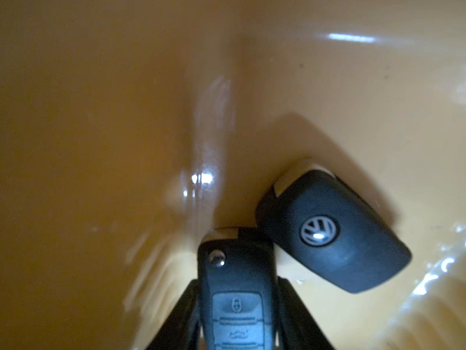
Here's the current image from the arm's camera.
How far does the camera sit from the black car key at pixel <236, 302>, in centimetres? 8 cm
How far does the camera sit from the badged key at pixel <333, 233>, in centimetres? 8 cm
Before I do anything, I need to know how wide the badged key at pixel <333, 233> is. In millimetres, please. 34 mm
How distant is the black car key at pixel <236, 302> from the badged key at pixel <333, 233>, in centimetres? 5 cm
